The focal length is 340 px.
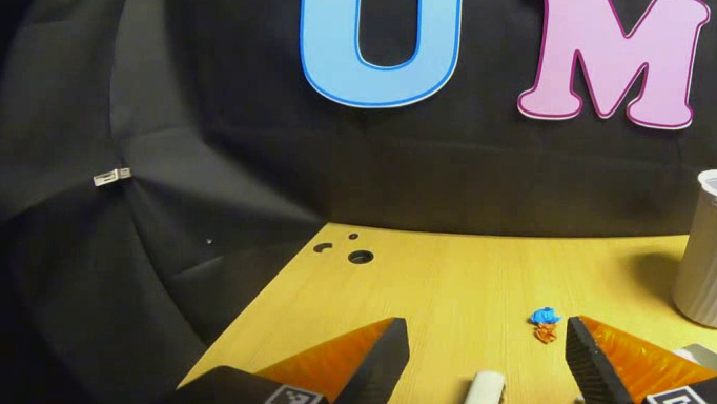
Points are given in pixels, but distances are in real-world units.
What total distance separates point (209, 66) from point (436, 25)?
0.499 meters

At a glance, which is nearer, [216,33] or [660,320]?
[660,320]

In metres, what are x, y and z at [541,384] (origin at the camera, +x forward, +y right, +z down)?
(0.313, 0.194, 0.265)

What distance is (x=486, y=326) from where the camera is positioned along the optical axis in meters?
0.436

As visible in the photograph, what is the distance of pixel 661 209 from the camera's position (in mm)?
466

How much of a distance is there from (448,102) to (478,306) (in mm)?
385

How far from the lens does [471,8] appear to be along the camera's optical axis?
1.394 feet

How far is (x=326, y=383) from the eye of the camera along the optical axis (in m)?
0.099

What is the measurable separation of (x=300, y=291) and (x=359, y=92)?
15.83 inches

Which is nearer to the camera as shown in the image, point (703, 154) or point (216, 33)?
point (703, 154)

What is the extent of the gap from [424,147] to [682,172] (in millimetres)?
514

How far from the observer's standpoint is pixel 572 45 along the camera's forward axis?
39.2 cm

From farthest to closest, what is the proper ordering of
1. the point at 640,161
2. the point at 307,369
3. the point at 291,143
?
the point at 291,143, the point at 640,161, the point at 307,369

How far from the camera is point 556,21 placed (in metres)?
0.382

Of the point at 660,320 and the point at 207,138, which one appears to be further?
the point at 207,138

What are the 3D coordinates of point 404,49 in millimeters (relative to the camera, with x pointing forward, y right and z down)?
(495, 59, -278)

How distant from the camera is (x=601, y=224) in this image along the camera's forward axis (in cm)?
53.7

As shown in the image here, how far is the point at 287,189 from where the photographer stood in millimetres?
748

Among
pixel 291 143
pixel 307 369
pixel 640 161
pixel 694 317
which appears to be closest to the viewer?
pixel 307 369

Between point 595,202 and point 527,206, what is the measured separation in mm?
138

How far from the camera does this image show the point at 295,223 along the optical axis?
787 millimetres

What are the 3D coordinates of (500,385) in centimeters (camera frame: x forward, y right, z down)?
(29.6, 13.1, 23.5)

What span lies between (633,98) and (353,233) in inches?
25.55
